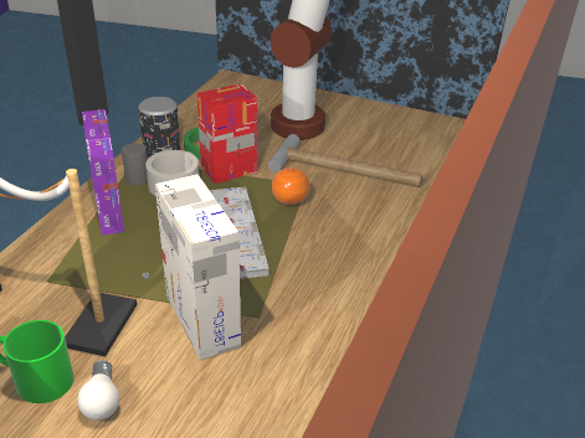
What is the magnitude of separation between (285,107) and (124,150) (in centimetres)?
36.2

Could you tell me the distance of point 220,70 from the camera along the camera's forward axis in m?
1.787

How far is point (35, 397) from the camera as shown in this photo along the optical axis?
912mm

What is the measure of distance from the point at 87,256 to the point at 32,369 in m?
0.166

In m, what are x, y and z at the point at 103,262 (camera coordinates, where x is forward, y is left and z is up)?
(1.160, 0.310, -0.071)

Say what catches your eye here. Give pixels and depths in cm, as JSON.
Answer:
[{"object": "mug", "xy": [39, 374], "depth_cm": 88.9}, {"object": "bulb", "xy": [98, 393], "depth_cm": 87.4}, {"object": "can", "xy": [159, 124], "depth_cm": 136.9}, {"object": "box", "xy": [103, 171], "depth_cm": 115.1}]

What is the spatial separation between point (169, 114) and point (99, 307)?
48.3 centimetres

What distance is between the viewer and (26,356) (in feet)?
3.131

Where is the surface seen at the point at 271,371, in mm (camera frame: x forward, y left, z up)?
(981, 30, -212)

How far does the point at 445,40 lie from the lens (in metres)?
1.530

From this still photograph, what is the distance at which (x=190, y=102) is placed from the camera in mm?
1636

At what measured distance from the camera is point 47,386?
2.973 feet

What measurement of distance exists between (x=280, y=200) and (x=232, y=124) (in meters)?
0.163

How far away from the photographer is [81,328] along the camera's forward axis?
3.333 ft

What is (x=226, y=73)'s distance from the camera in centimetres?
176.3
